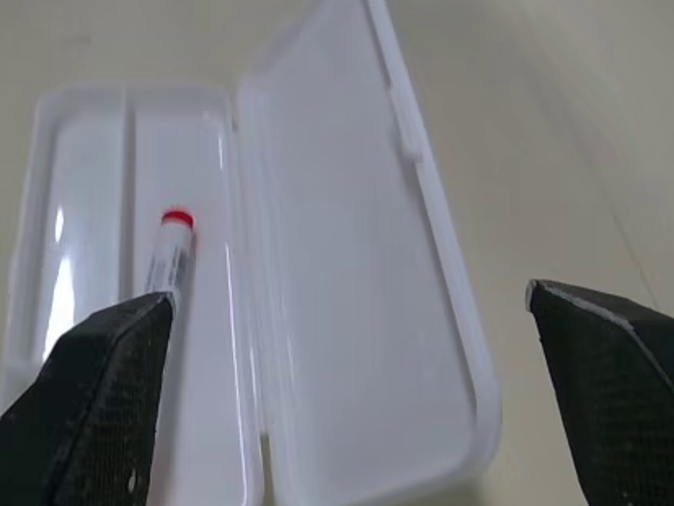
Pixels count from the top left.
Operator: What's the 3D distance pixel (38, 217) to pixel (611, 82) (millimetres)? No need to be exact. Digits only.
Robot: 318
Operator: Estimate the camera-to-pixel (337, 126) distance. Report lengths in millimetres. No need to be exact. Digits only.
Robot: 232
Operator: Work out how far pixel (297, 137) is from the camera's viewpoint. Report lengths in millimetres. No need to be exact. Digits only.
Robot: 255
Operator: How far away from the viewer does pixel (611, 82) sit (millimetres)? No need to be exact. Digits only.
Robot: 380
